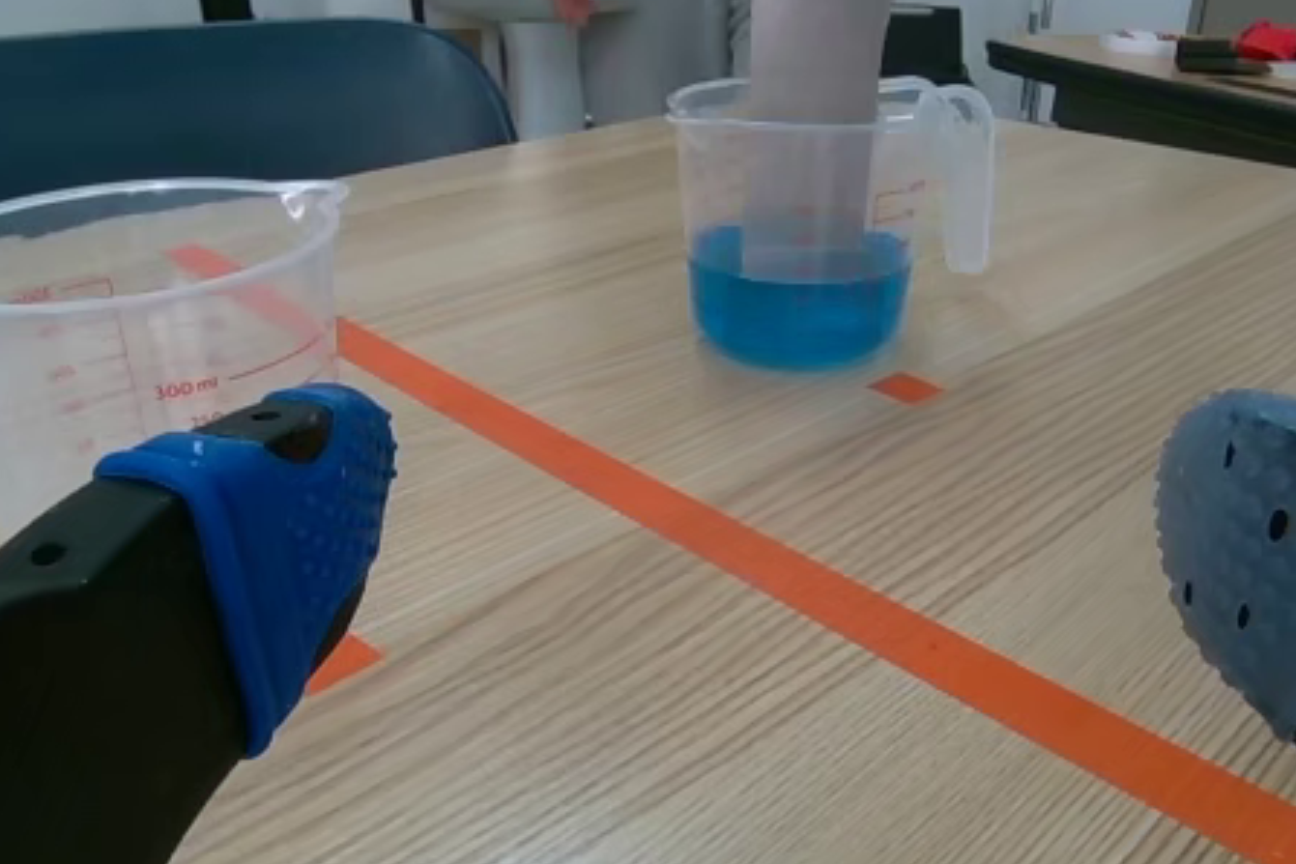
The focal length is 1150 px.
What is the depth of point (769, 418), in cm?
36.2
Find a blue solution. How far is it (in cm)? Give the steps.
Pixel: (836, 320)
Edges: (694, 293), (903, 304)
Apparent size = sqrt((903 - 694)^2 + (304 - 293)^2) = 209 px
Actual size ≈ 7.2 cm
Distance = focal length * actual size / apparent size = 1150 * 7.2 / 209 = 39.6 cm
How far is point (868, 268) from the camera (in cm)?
37.9
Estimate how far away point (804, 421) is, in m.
0.360
